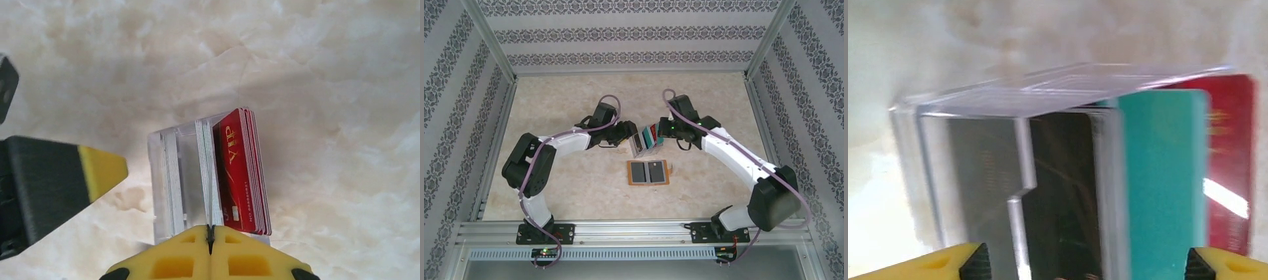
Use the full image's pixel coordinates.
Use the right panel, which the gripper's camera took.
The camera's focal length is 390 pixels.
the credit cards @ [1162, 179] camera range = 0.143m.
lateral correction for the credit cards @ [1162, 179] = Right.
